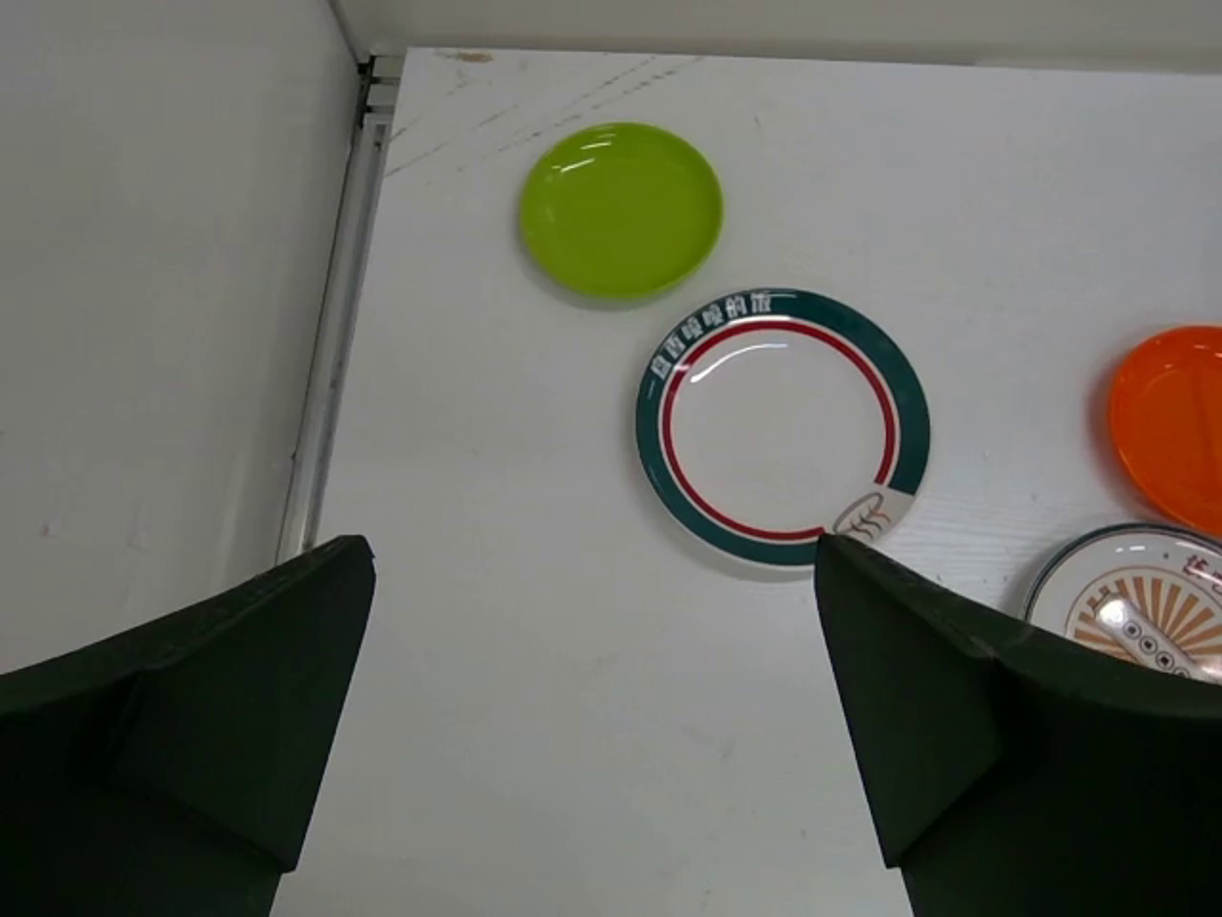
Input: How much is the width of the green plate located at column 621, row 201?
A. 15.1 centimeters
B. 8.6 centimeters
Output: A
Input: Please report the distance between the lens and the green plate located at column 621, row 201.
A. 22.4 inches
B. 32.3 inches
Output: A
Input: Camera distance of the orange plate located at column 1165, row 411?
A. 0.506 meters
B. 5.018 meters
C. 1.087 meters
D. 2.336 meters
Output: A
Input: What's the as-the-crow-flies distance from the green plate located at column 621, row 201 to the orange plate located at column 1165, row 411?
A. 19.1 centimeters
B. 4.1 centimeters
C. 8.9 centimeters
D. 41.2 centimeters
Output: D
